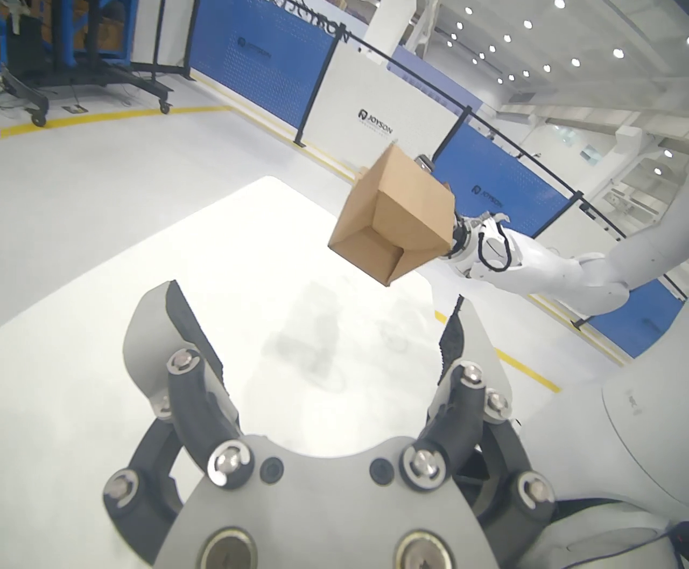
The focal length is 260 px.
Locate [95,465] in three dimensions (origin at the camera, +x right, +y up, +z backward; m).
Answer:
(-0.205, -0.155, -0.207)

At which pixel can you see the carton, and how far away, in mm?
[395, 218], 209 mm

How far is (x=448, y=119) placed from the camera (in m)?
2.479

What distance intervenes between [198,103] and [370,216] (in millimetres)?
3222

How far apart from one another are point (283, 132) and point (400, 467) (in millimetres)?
3563

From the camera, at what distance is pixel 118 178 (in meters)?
1.320

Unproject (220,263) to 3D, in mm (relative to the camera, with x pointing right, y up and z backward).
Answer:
(-186, 45, -441)

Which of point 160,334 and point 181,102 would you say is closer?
point 160,334

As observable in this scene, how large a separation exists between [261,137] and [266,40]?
100.0 centimetres

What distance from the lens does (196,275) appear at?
0.398 m

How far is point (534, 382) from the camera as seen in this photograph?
1918 millimetres

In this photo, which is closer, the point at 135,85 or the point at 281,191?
the point at 281,191

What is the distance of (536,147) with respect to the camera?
13.622 feet

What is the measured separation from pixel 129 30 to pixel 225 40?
0.975 metres

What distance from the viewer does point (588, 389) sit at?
0.403 meters

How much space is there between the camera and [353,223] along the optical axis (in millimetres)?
225

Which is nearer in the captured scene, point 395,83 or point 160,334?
point 160,334

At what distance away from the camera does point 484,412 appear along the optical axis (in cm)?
7.8
